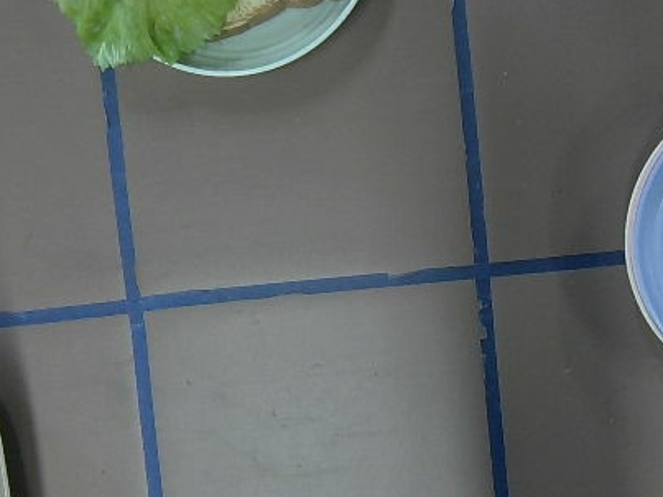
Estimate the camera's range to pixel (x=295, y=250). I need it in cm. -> The camera is 53.0 cm from pixel (x=295, y=250).
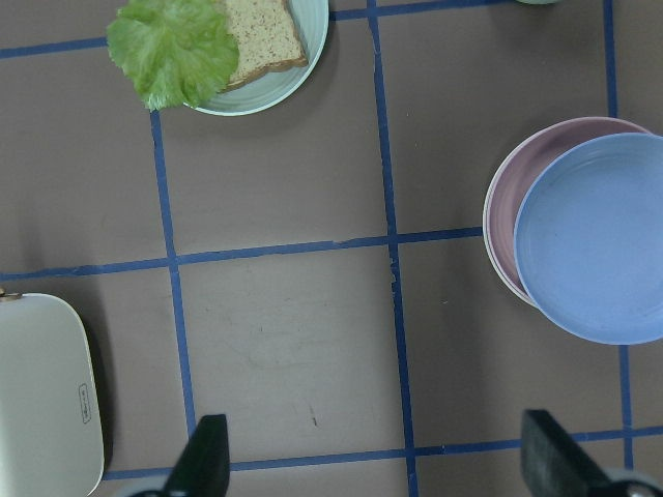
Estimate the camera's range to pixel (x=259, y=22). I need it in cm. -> The camera is 48.5 cm from pixel (x=259, y=22).
